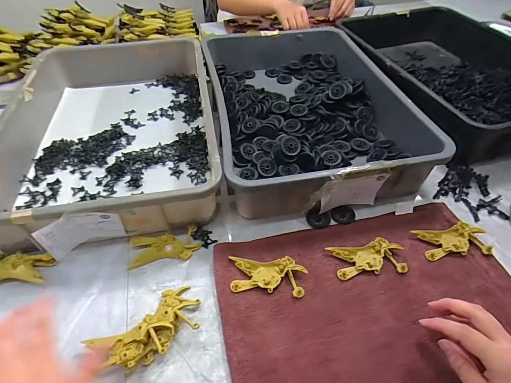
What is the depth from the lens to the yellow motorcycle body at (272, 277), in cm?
43.2
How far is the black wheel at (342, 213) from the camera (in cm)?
51.2
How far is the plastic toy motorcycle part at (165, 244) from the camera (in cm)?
46.8
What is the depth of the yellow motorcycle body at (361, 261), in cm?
44.9
